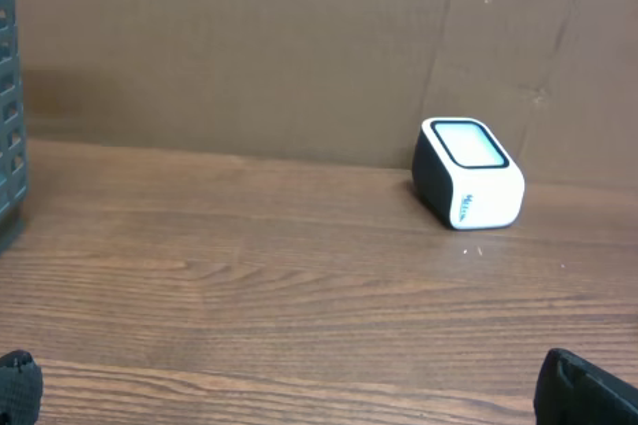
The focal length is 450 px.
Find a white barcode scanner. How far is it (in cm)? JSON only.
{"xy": [468, 178], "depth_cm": 46.5}
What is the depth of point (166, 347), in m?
0.32
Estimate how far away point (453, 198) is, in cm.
47.1
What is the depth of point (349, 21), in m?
0.54
